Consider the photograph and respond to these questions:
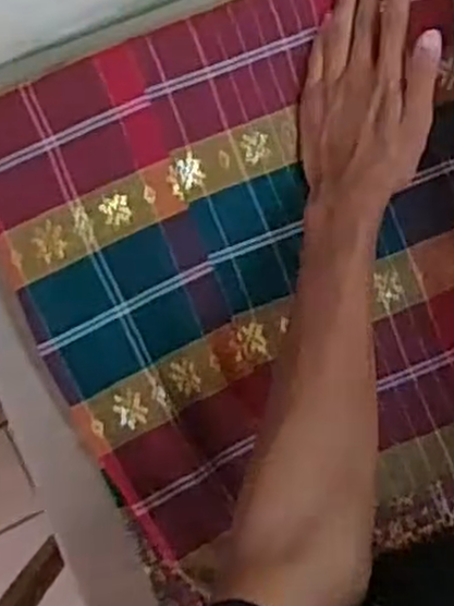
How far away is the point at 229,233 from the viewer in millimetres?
601

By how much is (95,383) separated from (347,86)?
278 mm

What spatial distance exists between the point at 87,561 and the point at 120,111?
32.3cm

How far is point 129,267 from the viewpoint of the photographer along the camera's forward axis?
0.598m

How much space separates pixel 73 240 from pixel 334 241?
0.186 m

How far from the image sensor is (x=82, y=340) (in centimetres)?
58.9

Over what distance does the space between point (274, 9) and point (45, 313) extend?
275 millimetres

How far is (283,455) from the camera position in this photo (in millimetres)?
439

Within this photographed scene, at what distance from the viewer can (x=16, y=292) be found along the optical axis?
0.595 meters

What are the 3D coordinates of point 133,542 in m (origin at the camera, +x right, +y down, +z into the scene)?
(-0.066, 0.171, 0.607)

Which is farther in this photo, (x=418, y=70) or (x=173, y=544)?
(x=173, y=544)

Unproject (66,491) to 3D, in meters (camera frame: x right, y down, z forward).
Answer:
(-0.114, 0.134, 0.609)

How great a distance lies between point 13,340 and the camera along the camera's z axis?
0.609 metres

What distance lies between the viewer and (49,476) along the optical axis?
24.08 inches

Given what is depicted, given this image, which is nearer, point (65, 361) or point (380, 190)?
point (380, 190)

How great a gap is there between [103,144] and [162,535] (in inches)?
11.07

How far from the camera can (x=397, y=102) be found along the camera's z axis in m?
0.544

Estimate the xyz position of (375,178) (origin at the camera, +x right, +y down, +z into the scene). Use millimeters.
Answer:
(100, -84, 534)

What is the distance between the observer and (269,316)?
60.0 centimetres

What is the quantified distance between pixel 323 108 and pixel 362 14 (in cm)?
7.6
